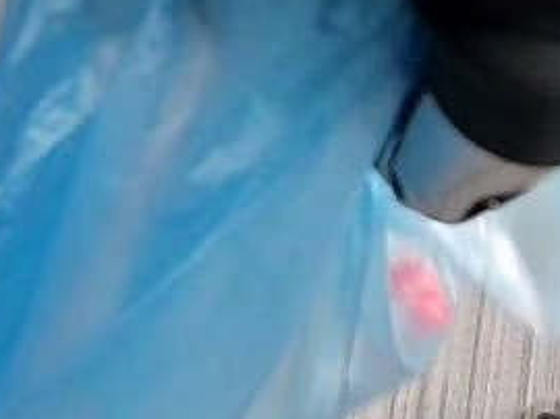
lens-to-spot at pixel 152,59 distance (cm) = 9
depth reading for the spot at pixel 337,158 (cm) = 10
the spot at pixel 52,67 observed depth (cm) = 10
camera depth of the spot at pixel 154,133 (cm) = 10
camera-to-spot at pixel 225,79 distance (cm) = 9
